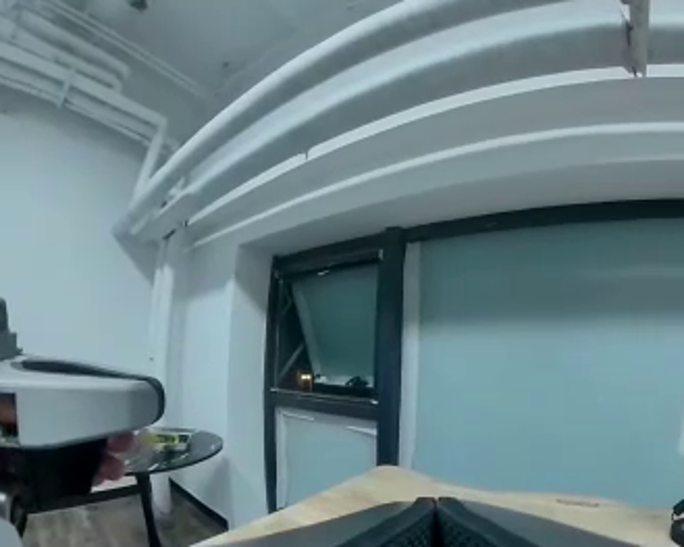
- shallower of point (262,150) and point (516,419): point (516,419)
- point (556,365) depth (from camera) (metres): 0.97
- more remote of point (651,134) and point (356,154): point (356,154)
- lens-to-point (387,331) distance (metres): 1.42
